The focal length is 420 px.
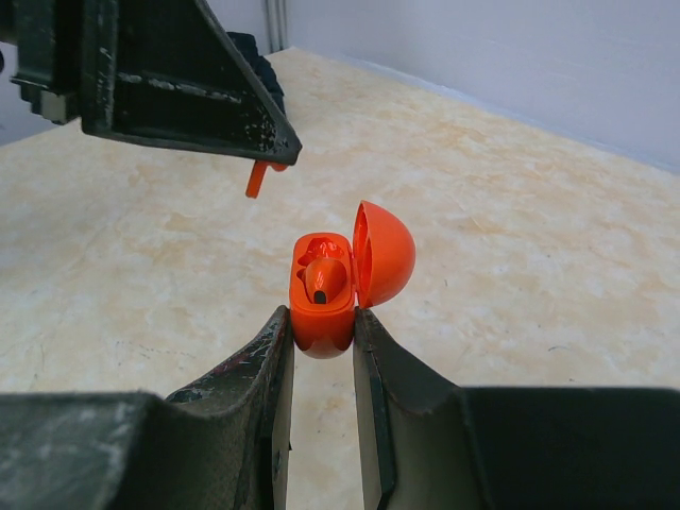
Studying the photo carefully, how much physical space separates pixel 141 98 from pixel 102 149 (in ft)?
1.526

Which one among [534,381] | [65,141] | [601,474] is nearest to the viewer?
[601,474]

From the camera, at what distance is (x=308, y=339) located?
125 millimetres

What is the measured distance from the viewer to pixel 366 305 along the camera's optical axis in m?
0.121

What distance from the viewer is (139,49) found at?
151mm

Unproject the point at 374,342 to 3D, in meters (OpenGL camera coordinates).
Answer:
(0.009, -0.022, -0.108)

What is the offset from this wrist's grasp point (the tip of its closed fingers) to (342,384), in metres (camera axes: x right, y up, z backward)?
(0.006, -0.072, -0.155)

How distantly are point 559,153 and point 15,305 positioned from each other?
0.619 m

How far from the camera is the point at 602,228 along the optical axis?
0.427 m

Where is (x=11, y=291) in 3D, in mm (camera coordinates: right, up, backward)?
(-296, -30, -370)

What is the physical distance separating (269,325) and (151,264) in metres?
0.313

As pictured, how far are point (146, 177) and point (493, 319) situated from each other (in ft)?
1.374

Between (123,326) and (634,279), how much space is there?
1.478 ft

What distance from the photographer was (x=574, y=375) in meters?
0.307

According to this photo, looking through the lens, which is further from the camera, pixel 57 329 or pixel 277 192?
pixel 277 192

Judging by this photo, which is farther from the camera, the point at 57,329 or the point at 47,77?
the point at 57,329

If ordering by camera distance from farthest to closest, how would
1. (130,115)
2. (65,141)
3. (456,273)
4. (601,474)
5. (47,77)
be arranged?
(65,141) > (456,273) > (130,115) > (47,77) > (601,474)

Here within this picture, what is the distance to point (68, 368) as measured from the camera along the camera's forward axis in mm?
314

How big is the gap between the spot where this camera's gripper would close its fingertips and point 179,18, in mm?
122

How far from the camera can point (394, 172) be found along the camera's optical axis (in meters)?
0.502

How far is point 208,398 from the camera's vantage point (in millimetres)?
72

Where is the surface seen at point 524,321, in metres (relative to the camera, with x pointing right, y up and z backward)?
(0.153, -0.052, -0.343)

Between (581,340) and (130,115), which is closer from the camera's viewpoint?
(130,115)

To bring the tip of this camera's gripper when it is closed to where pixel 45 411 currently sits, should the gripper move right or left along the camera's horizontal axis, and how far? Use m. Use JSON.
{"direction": "left", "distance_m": 0.020}

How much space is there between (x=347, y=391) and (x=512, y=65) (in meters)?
0.520

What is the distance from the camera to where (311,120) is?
0.602 metres

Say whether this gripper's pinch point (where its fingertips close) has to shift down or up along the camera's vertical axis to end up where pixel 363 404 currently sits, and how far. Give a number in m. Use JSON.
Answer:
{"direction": "down", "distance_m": 0.019}
